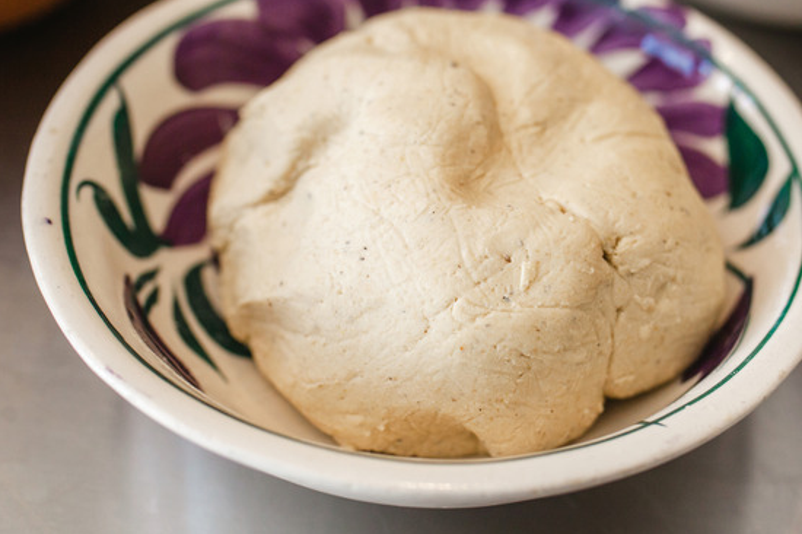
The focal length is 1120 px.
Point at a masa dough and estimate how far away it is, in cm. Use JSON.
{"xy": [458, 237], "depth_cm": 25.8}
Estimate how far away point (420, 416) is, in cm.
25.5
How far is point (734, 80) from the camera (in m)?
0.33
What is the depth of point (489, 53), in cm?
30.5
